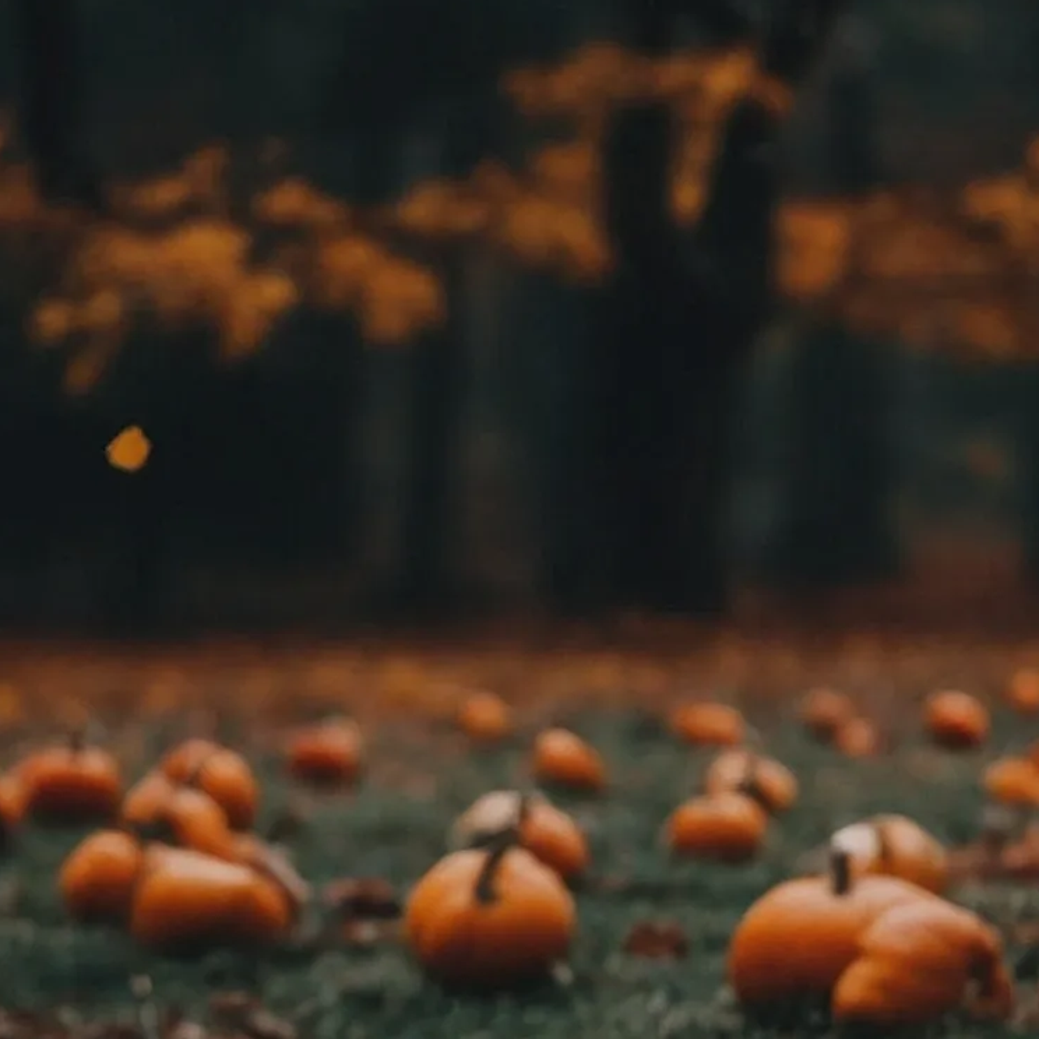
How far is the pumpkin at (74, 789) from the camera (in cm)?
760.5
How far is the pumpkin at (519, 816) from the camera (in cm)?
644.9
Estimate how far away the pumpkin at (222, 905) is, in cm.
583.2
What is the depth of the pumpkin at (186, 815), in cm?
644.1
